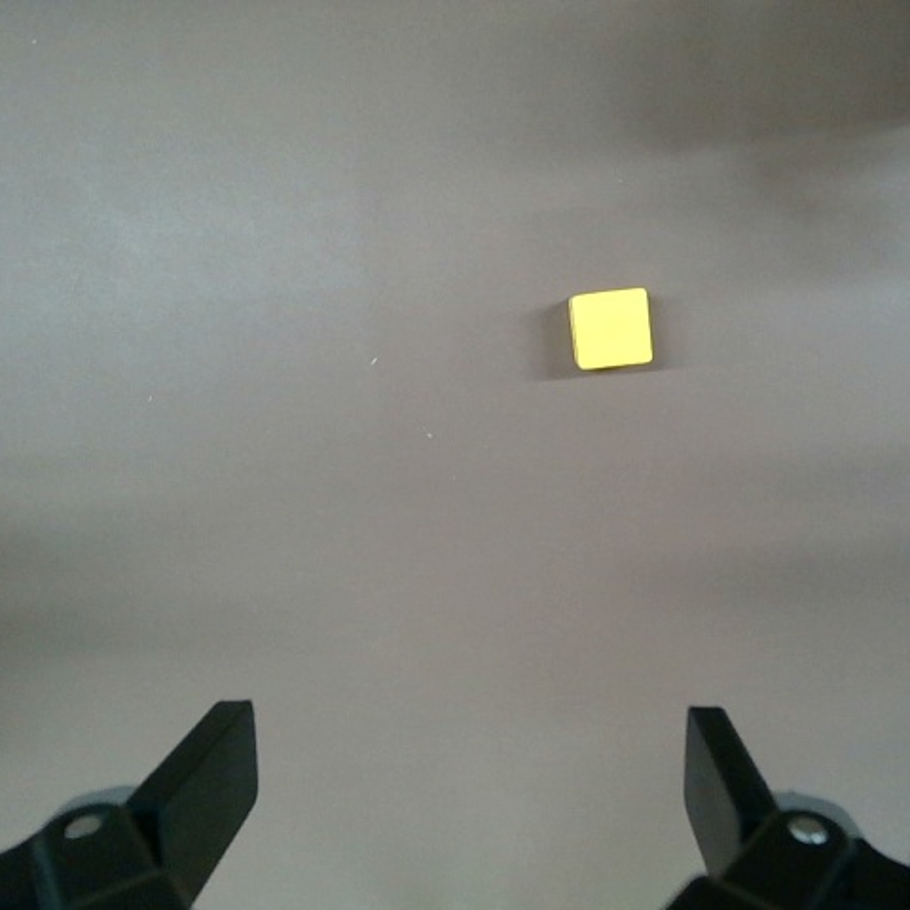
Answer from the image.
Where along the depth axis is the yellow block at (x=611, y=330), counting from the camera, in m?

0.485

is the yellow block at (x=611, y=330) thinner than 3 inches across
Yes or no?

yes

